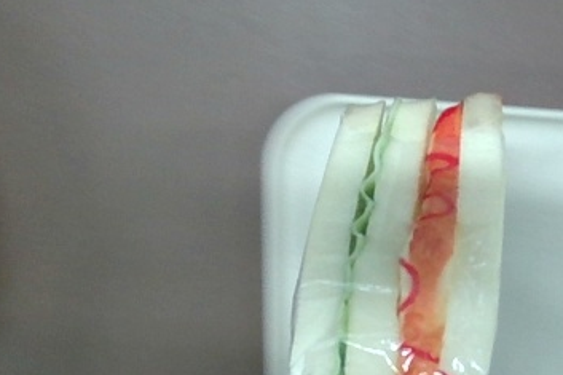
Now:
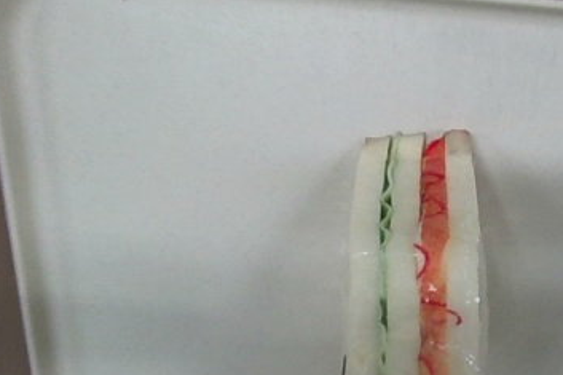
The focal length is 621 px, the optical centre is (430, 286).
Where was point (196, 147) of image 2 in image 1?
hidden
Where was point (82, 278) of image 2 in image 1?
hidden
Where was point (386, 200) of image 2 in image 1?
moved
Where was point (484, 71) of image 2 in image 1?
out of view
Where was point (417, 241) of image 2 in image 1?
moved
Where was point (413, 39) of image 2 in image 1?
out of view
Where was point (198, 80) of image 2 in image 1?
hidden
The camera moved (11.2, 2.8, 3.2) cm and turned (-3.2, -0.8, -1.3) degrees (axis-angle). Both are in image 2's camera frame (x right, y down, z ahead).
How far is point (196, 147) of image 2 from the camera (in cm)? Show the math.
In image 1: hidden, so can't triangulate
Depth ≈ 27.2 cm
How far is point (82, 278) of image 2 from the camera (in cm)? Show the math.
In image 1: hidden, so can't triangulate
Depth ≈ 29.3 cm
